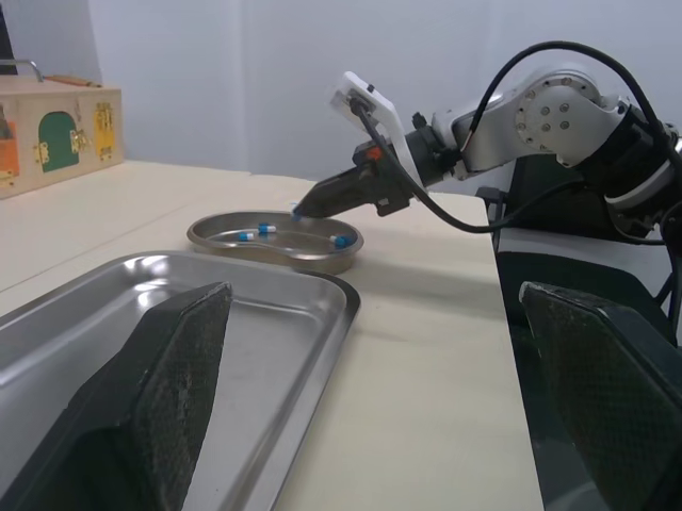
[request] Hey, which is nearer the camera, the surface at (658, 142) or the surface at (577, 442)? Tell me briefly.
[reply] Pretty sure it's the surface at (577, 442).
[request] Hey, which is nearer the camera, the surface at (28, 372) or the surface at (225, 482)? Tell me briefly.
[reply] Pretty sure it's the surface at (225, 482).
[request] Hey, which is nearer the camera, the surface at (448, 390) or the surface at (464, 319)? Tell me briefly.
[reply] Pretty sure it's the surface at (448, 390).
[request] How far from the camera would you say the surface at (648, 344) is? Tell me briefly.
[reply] Its depth is about 2.6in.
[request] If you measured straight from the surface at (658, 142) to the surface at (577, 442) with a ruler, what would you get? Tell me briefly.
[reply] About 11.5in, straight-line.
